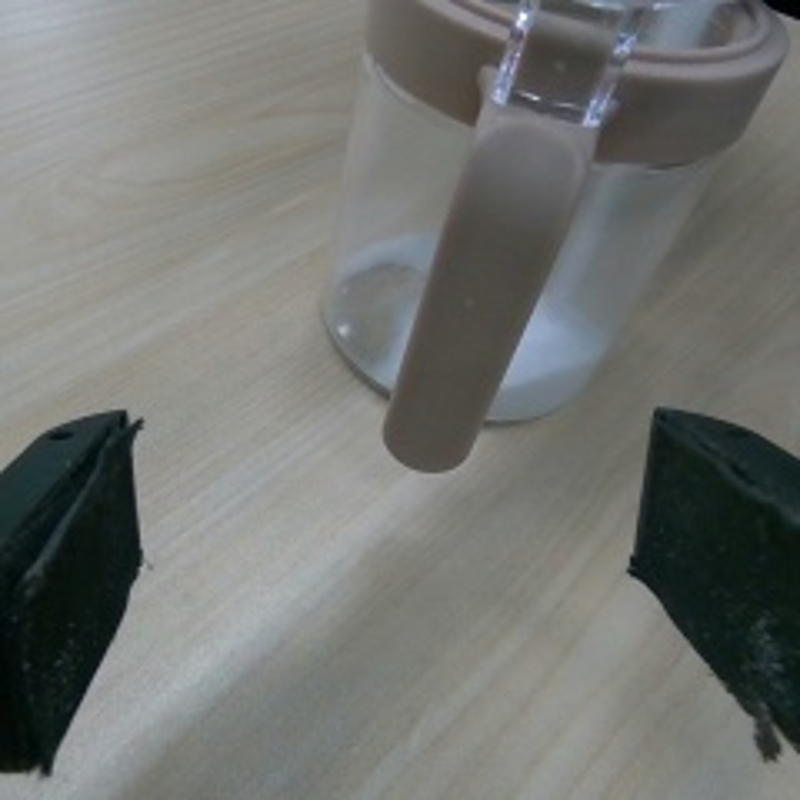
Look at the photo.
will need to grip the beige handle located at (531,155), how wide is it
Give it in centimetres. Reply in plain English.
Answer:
Measured across, the beige handle located at (531,155) comes to 1.6 cm.
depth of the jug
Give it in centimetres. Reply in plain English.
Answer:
Looking through the camera, the jug is about 10.6 cm away.
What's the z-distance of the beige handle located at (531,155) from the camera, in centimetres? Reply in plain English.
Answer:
Measured from the camera, the beige handle located at (531,155) is 10.4 cm away.
